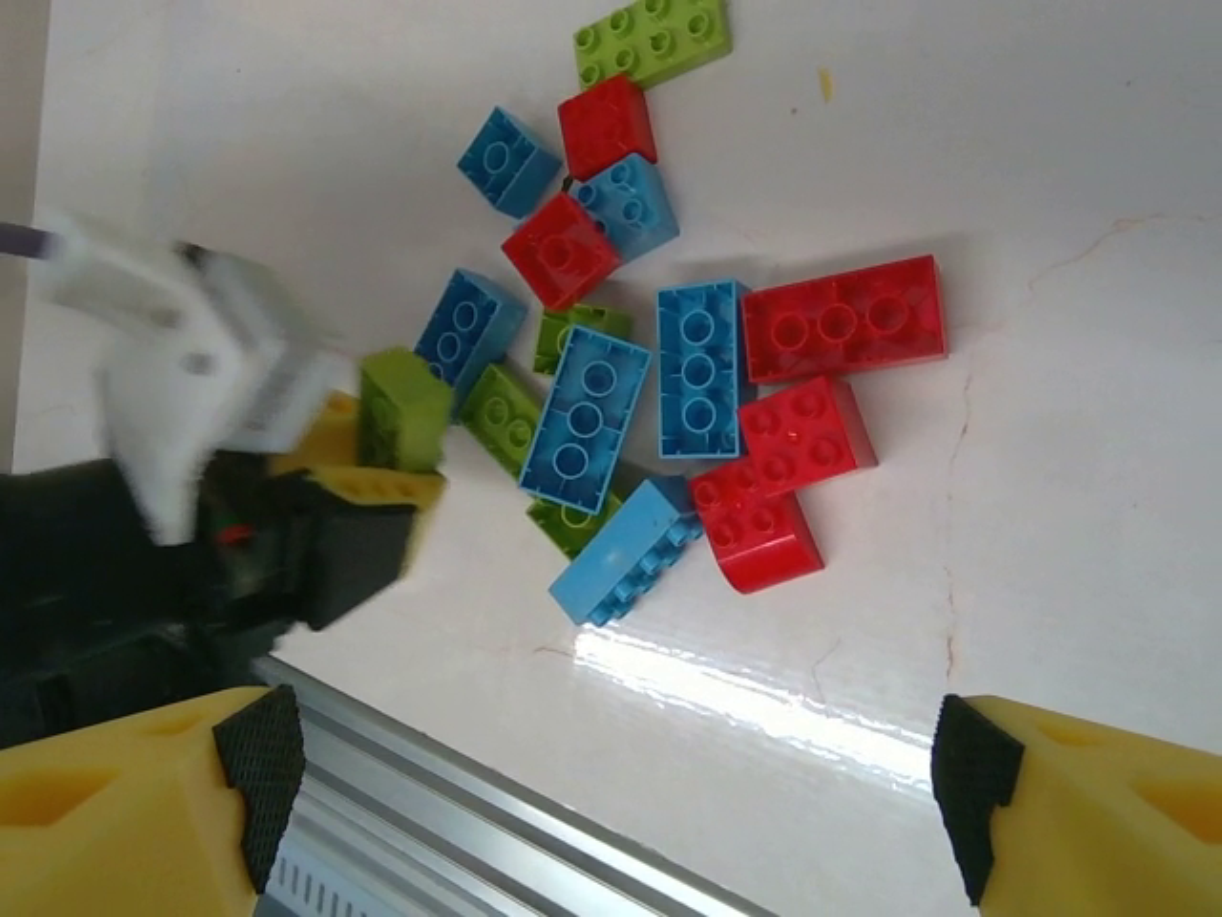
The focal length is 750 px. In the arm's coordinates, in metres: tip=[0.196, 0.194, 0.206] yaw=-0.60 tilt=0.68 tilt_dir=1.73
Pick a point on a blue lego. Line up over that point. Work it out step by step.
Blue lego: pixel (600, 377)
Going straight down, the gripper lands at: (882, 558)
Error right in the picture ≈ -0.095 m
Error up in the picture ≈ 0.066 m
Picture right, in the arm's axes = (cos(yaw), sin(yaw)) = (cos(-0.60), sin(-0.60)) = (0.825, -0.565)
Picture up, in the arm's axes = (-sin(yaw), cos(yaw)) = (0.565, 0.825)
Move = error right × picture right + error up × picture up = -0.095 × (0.825, -0.565) + 0.066 × (0.565, 0.825) = (-0.041, 0.108) m
New position = tip + move = (0.196, 0.194) + (-0.041, 0.108) = (0.155, 0.302) m
Distance to move = √((-0.041)² + 0.108²) = 0.116 m
Already lined up (within 0.02 m)? 0.116 ≥ 0.02, so no
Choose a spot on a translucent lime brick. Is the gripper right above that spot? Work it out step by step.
Translucent lime brick: pixel (655, 39)
Going straight down, the gripper lands at: (882, 558)
Error right in the picture ≈ -0.083 m
Error up in the picture ≈ 0.201 m
Picture right, in the arm's axes = (cos(yaw), sin(yaw)) = (cos(-0.60), sin(-0.60)) = (0.825, -0.565)
Picture up, in the arm's axes = (-sin(yaw), cos(yaw)) = (0.565, 0.825)
Move = error right × picture right + error up × picture up = -0.083 × (0.825, -0.565) + 0.201 × (0.565, 0.825) = (0.045, 0.213) m
New position = tip + move = (0.196, 0.194) + (0.045, 0.213) = (0.241, 0.407) m
Distance to move = √(0.045² + 0.213²) = 0.218 m
Lined up (within 0.02 m)? 0.218 ≥ 0.02, so no
